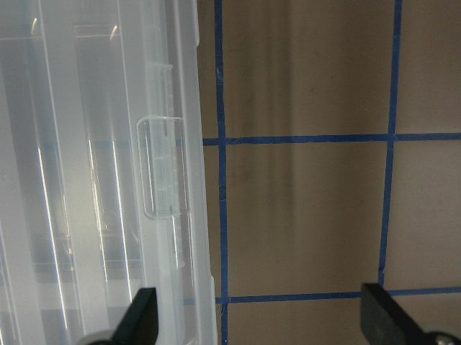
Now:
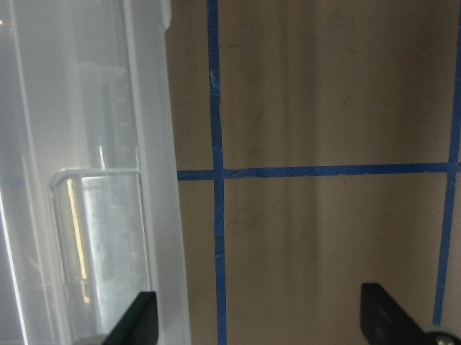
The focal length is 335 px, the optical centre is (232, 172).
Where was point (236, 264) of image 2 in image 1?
[234, 207]
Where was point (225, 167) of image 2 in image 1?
[226, 136]
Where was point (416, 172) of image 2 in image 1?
[364, 141]
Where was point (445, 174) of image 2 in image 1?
[386, 142]
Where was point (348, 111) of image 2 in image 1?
[314, 96]
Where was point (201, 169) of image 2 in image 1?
[209, 137]
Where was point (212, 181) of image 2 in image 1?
[217, 146]
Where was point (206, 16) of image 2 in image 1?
[214, 29]
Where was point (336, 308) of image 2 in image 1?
[308, 241]
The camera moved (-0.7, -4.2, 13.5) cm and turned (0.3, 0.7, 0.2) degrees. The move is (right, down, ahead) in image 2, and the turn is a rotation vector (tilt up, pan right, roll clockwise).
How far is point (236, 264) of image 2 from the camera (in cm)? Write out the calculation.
In image 1: (234, 207)
Lens distortion: small
Without the rotation = (234, 207) rotated by (-0.3, -0.7, -0.2) degrees = (230, 209)
Disparity in y = 209 - 264 = -55 px
Pixels from centre = 209 - 172 = 37 px
Depth = (focal length * move down - pixels from centre * move ahead) / disparity = (335 * (-4.2) - 37 * 13.5) / (-55) = (-1407 - 499.5) / (-55) = -1906.5 / (-55) = 34.7 cm
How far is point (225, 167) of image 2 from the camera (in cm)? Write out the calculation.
In image 1: (226, 136)
Lens distortion: small
Without the rotation = (226, 136) rotated by (-0.3, -0.7, -0.2) degrees = (222, 138)
Disparity in y = 138 - 167 = -29 px
Pixels from centre = 138 - 172 = -34 px
Depth = (focal length * move down - pixels from centre * move ahead) / disparity = (335 * (-4.2) - (-34) * 13.5) / (-29) = (-1407 - (-459)) / (-29) = -948 / (-29) = 32.7 cm
